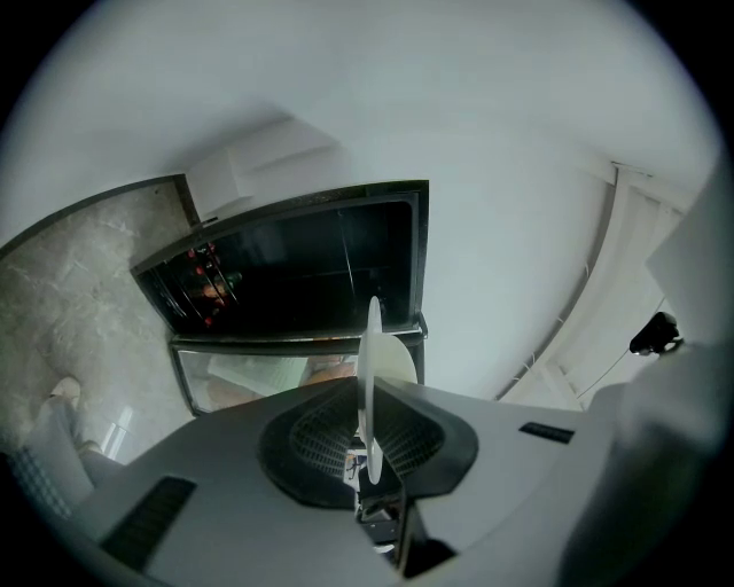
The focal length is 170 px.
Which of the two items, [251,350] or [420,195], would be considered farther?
[251,350]

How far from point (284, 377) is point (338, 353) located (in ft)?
0.973

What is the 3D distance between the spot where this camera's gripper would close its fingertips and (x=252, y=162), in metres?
0.830

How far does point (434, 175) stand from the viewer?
60.8cm

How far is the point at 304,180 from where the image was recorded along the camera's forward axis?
58.3cm

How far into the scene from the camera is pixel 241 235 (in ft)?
1.849

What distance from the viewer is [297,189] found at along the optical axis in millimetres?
600

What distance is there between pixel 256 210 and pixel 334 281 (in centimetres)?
39.1

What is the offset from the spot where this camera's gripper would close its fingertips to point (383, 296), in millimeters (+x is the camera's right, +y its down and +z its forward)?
(39, -43, 414)

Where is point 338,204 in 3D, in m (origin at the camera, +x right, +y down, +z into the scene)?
(-0.049, -0.149, 0.269)

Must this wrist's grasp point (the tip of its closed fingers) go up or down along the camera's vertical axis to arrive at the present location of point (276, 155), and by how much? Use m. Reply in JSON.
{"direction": "up", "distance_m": 0.579}

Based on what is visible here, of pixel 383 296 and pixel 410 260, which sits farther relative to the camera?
pixel 383 296

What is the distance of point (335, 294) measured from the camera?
57.7 centimetres

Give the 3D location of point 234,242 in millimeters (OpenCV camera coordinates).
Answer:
(-529, -200, 569)

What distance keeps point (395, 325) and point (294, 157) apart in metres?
0.698

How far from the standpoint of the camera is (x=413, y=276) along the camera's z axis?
1.139ft

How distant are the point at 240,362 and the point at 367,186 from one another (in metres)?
0.707

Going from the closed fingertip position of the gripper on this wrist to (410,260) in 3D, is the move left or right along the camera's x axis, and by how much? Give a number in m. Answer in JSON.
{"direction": "right", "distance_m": 0.074}

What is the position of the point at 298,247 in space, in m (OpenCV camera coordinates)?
(-0.262, -0.173, 0.613)

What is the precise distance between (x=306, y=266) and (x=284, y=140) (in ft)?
1.646

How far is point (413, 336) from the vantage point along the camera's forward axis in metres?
0.422

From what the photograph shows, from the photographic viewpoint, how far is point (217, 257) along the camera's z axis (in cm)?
52.2

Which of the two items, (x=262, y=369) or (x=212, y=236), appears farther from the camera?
(x=262, y=369)

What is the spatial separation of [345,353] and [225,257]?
59.3cm

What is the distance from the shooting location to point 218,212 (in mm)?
592
